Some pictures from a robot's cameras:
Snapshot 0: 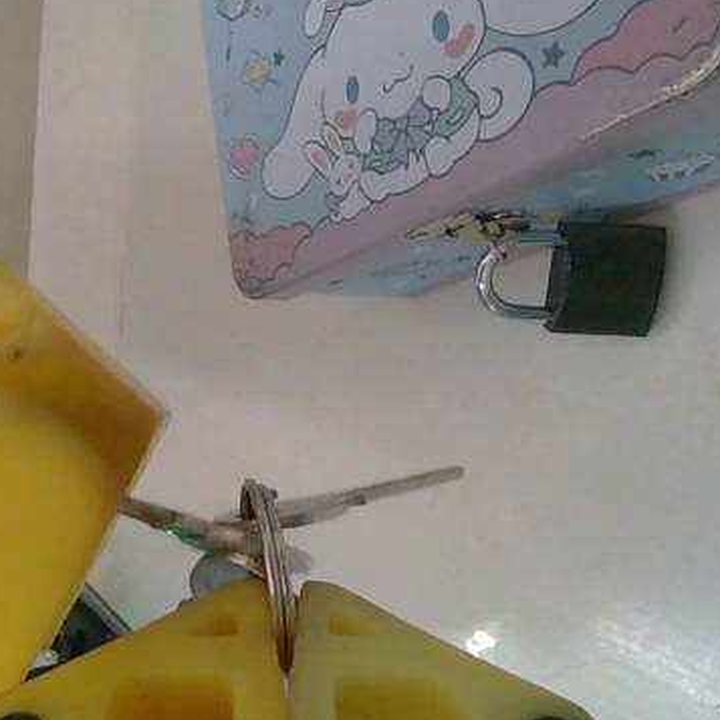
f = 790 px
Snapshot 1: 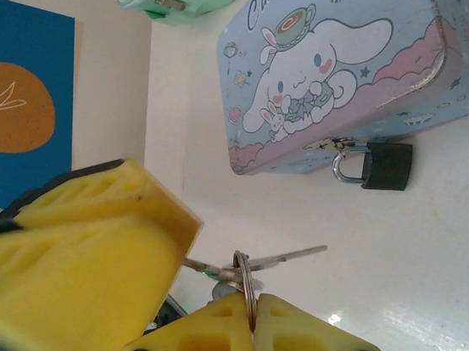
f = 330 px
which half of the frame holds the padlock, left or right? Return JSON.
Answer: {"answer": "right"}
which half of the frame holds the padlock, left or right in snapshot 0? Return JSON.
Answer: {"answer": "right"}
